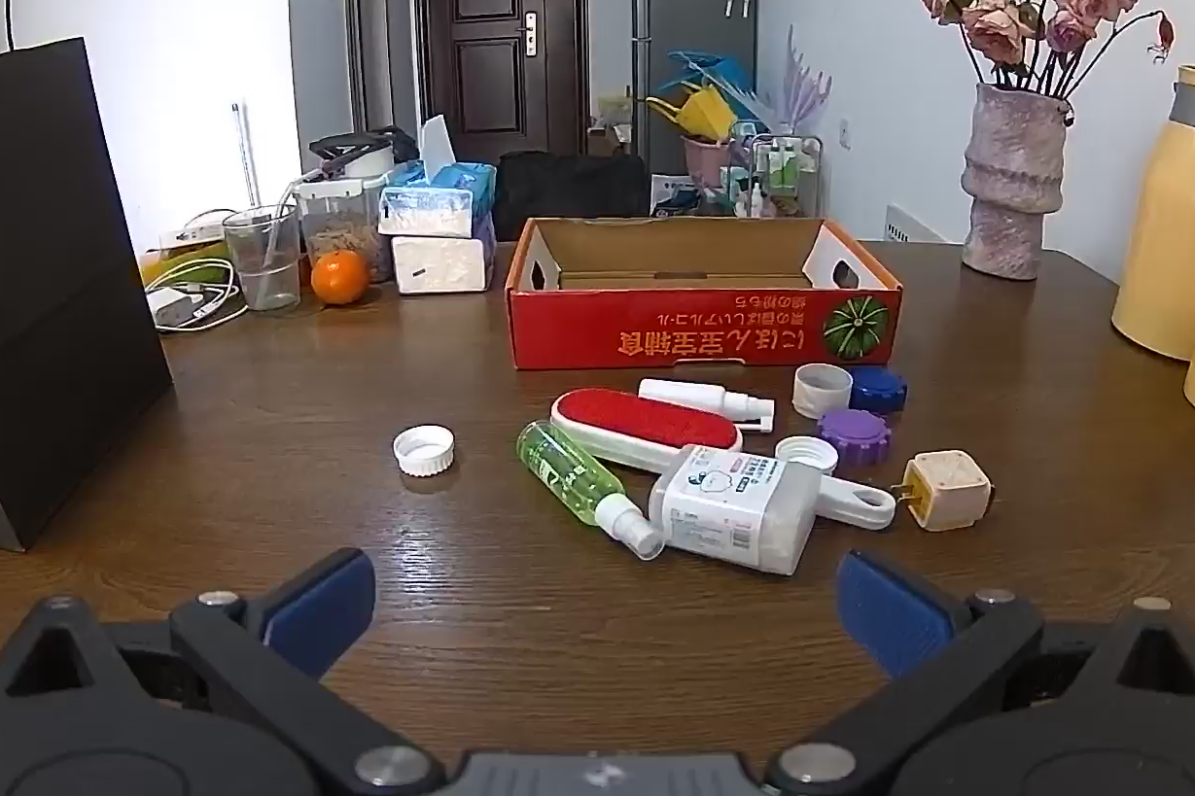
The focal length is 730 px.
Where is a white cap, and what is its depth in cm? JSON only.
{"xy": [619, 514], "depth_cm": 39.5}
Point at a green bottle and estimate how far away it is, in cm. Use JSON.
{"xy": [549, 453], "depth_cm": 44.3}
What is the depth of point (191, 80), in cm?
252.8
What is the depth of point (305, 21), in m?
2.68
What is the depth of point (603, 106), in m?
4.70
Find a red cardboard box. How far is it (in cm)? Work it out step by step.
Location: (689, 312)
Edge pixels: (507, 294), (901, 291)
Size in the image = √((901 - 507)² + (294 - 291)²) = 394 px
Actual size ≈ 32.6 cm
Depth = focal length · actual size / size in the image = 730 · 32.6 / 394 = 60.4 cm
